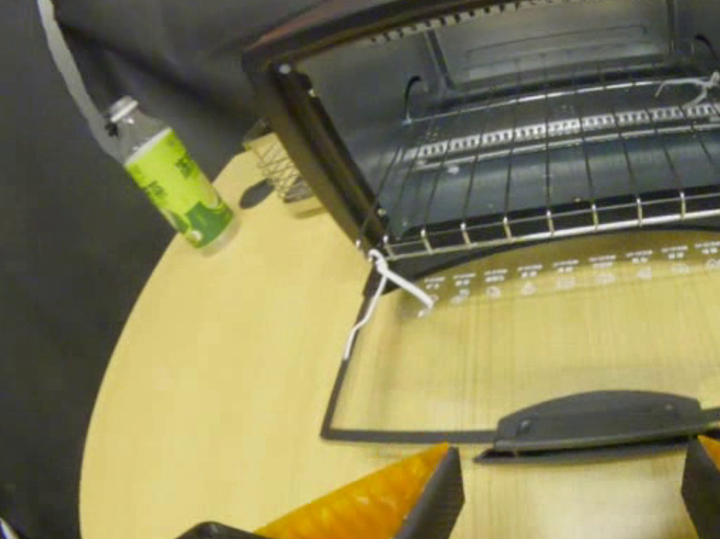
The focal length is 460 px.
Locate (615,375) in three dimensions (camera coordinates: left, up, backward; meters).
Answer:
(-0.118, -0.059, -0.191)

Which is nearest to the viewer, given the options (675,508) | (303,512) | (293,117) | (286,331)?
(303,512)

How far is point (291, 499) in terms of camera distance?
24.2 centimetres

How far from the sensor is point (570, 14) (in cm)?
31.2

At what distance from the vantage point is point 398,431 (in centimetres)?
22.8

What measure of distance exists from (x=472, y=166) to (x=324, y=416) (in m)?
0.209

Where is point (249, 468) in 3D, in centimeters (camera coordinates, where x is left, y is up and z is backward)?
(8.6, -13.9, -27.4)

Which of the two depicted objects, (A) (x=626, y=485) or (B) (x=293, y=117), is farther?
(B) (x=293, y=117)

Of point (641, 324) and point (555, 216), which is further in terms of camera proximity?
point (555, 216)

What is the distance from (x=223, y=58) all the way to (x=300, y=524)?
68.0 cm

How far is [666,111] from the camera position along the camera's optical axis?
0.262 m

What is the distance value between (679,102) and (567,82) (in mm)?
104

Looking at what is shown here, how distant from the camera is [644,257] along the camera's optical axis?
23.1 cm

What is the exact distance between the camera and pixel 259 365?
0.330 m

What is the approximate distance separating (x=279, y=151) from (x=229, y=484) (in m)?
0.294

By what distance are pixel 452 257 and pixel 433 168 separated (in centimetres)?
8.4

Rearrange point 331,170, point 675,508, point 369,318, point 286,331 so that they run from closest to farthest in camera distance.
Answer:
1. point 675,508
2. point 331,170
3. point 369,318
4. point 286,331

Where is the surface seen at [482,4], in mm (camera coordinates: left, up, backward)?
(-34, 119, -152)

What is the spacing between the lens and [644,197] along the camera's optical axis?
21.6cm

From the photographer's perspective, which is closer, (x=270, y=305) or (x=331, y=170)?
(x=331, y=170)

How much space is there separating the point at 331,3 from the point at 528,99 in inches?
7.88

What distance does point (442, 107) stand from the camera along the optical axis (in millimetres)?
383

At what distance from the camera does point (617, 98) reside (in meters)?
0.296
